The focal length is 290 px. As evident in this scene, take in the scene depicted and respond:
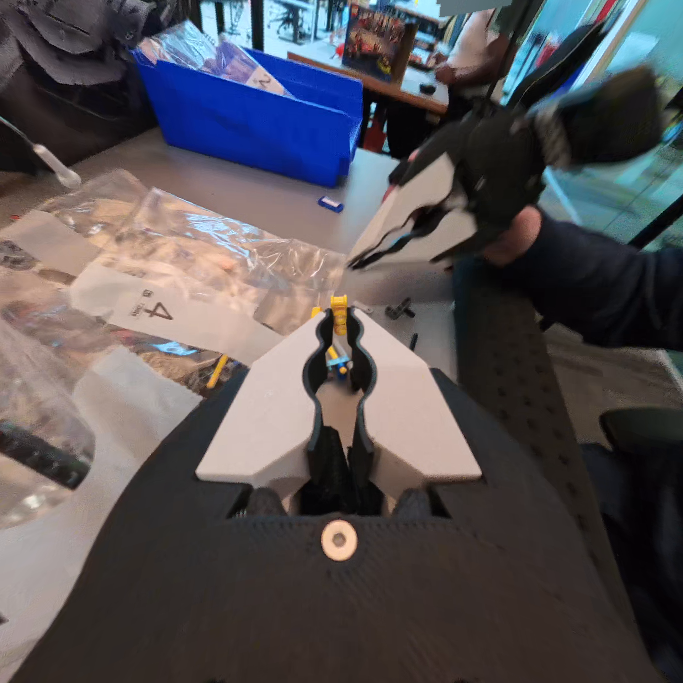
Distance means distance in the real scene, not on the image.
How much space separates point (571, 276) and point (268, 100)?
427 mm

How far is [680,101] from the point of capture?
84.32 inches

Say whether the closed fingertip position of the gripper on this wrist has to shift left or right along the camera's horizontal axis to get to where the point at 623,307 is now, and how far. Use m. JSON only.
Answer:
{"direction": "right", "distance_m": 0.310}

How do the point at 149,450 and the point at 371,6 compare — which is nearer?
the point at 149,450

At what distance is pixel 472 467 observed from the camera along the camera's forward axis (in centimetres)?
6.5

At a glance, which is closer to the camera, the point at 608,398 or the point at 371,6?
the point at 371,6

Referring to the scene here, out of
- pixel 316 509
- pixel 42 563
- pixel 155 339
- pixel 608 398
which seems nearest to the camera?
pixel 42 563

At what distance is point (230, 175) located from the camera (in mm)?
425

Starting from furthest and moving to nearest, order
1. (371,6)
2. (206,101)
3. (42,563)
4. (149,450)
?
(371,6) → (206,101) → (149,450) → (42,563)

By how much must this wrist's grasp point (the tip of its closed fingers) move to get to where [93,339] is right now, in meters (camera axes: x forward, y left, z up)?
(0.033, 0.160, -0.014)

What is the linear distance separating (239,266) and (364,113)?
1.567m

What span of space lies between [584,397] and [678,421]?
41.84 inches

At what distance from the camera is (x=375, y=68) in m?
1.280

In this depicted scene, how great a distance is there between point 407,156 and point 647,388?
178.4 cm

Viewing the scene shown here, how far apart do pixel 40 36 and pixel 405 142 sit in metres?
1.750

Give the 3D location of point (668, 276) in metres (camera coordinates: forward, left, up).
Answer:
(0.293, -0.335, 0.066)

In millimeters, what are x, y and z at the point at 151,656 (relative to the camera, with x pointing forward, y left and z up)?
(38, 25, -42)

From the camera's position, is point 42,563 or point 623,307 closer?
point 42,563

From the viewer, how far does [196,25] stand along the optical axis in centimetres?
48.3

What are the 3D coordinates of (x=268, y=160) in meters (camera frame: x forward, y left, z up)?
(0.437, 0.111, 0.276)

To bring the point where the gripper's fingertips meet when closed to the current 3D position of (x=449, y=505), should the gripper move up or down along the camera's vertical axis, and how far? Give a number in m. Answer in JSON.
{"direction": "down", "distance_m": 0.049}

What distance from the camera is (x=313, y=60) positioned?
49.11 inches

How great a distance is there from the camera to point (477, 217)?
225mm

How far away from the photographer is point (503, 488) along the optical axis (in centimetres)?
6.1

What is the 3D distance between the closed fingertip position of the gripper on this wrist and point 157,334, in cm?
14.0

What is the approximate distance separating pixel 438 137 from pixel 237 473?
239 millimetres

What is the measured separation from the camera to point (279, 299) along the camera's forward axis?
0.283m
